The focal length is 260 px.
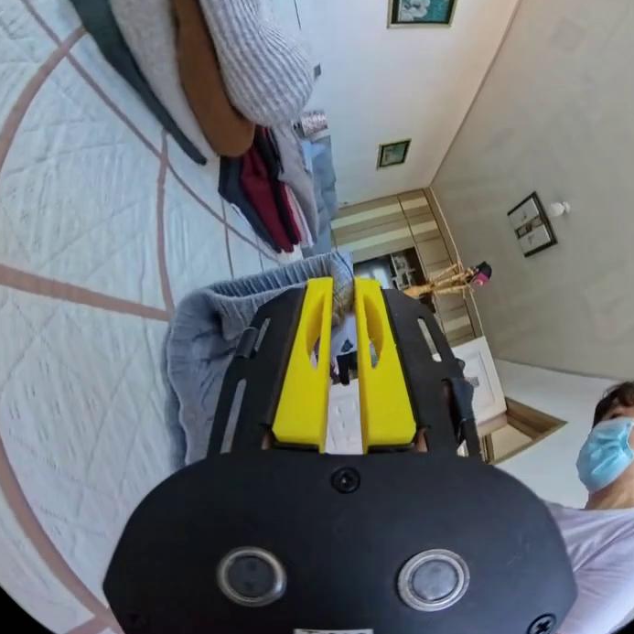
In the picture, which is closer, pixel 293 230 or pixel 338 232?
pixel 293 230

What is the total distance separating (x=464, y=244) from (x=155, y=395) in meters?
5.260

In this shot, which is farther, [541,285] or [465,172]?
[465,172]

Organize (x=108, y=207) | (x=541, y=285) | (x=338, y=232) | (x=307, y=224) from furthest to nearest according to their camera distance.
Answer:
(x=338, y=232) > (x=541, y=285) > (x=307, y=224) > (x=108, y=207)

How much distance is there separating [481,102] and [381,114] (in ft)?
5.220

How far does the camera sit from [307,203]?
2.404 feet

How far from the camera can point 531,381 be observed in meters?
2.956

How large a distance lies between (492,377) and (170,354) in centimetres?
388.7

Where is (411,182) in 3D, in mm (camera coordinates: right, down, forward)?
(1973, -2789, 4654)

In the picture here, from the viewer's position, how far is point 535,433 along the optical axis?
2.305 meters

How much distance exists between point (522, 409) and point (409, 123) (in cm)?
432.3

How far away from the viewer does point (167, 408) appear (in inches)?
9.99

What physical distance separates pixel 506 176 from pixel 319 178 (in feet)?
8.973

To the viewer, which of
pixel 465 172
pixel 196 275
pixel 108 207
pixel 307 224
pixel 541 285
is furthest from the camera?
pixel 465 172

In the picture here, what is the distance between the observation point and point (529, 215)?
2.438 meters

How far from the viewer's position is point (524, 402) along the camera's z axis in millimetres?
2636

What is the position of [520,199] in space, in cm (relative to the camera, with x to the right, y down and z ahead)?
(273.5, -149.7, 251.8)

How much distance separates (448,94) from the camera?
2343mm

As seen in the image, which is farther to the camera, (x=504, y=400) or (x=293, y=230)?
(x=504, y=400)

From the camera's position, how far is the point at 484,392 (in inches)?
120.18

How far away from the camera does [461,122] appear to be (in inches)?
115.74

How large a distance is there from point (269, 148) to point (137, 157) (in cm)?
43.0

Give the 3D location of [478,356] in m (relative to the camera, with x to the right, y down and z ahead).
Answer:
(2.206, 0.602, 3.117)
